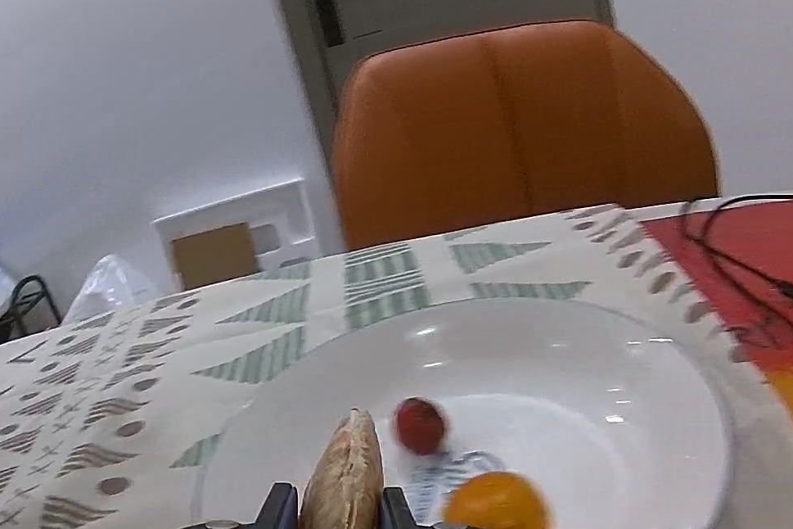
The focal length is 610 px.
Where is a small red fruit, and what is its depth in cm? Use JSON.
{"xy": [421, 427], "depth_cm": 26.6}
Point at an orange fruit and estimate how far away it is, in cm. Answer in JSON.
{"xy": [503, 504], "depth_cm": 19.6}
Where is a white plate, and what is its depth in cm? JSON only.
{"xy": [567, 393], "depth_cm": 27.1}
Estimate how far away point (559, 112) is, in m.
0.695
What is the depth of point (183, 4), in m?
1.461
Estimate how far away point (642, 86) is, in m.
0.642
